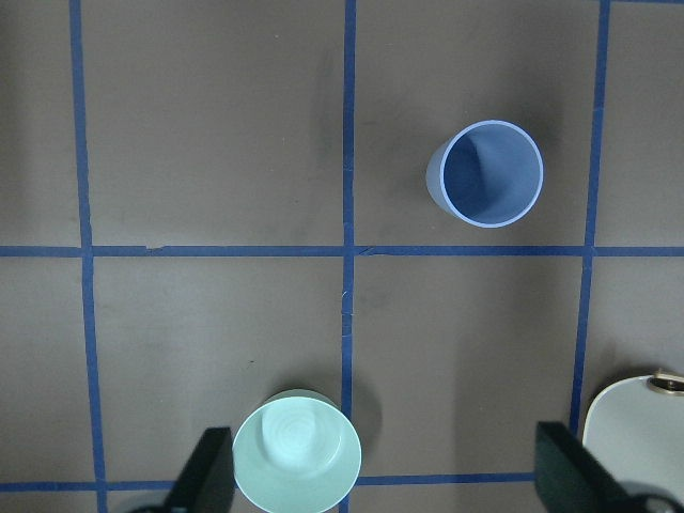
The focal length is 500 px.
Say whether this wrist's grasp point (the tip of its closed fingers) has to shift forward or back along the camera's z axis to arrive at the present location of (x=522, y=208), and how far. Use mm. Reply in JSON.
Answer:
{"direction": "forward", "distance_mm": 222}

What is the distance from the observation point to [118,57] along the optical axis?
44.1 cm

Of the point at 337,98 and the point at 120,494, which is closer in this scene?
the point at 337,98

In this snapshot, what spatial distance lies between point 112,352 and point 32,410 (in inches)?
3.94

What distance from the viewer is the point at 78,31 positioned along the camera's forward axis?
1.430 ft

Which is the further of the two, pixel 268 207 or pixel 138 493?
pixel 138 493

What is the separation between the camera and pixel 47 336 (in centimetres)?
47.2

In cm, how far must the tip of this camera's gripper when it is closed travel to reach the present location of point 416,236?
33.3

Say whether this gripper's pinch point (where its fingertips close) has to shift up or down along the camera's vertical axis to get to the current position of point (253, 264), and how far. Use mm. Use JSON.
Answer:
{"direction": "up", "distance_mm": 50}

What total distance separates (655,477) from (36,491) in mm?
637

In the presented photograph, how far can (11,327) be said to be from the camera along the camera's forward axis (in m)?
0.469

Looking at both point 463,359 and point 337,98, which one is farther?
point 463,359

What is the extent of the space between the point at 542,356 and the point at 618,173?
19.4 cm

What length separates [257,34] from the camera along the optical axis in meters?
0.444

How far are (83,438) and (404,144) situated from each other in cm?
42.4

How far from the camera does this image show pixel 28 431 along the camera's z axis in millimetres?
485

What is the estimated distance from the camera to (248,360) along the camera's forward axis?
48.7cm

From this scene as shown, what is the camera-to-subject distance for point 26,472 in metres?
0.490

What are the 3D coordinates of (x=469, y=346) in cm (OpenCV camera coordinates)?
(12.5, 9.0, 49.7)

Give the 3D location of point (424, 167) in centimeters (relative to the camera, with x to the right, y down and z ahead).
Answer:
(7.6, -8.4, 47.0)

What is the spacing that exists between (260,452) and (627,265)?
41.0cm

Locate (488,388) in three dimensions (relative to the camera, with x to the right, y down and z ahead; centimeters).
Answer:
(14.7, 13.4, 50.4)

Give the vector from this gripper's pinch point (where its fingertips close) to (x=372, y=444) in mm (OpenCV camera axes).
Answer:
(17, 133, 346)

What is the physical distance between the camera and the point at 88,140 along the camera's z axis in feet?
1.474

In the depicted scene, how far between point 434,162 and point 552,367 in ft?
0.830
